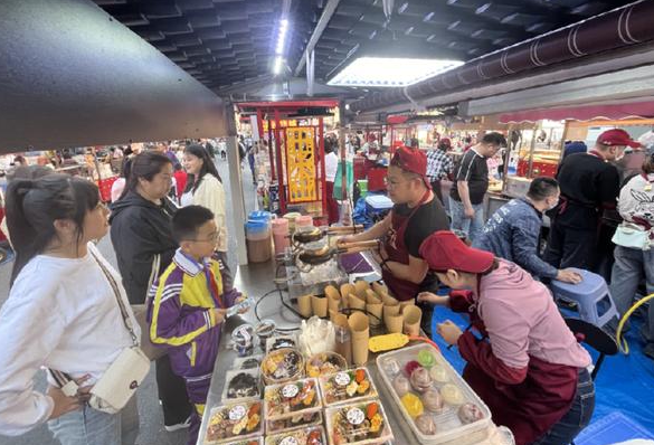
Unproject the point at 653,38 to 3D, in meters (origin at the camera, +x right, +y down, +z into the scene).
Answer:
(2.10, -1.18, 1.89)

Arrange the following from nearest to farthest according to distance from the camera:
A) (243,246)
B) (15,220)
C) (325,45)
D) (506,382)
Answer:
(15,220), (506,382), (243,246), (325,45)

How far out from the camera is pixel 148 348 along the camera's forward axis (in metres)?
1.76

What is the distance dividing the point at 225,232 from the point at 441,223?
250 centimetres

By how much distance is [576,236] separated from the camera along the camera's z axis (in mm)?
3653

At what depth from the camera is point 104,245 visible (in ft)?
21.2

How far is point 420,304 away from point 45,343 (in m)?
1.96

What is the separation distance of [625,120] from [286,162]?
4599mm

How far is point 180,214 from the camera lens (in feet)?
5.27

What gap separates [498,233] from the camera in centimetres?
298

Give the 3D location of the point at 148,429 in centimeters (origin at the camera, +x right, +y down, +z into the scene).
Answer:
(-141, 164, 239)

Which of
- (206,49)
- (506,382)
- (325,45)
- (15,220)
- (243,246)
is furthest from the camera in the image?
(325,45)

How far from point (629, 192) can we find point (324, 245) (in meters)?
3.26

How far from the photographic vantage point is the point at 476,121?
7515mm

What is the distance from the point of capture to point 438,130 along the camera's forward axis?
14.9 m

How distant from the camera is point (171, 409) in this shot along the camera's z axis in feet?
7.60

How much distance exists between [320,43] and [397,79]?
1.80 m

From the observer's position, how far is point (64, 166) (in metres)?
8.79

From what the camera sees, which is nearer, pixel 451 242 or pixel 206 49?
pixel 451 242

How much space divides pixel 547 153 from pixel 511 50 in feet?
22.7

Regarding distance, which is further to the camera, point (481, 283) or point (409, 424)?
point (481, 283)

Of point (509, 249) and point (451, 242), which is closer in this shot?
point (451, 242)

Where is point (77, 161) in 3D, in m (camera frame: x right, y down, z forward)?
(-8.05, -1.98, 9.71)
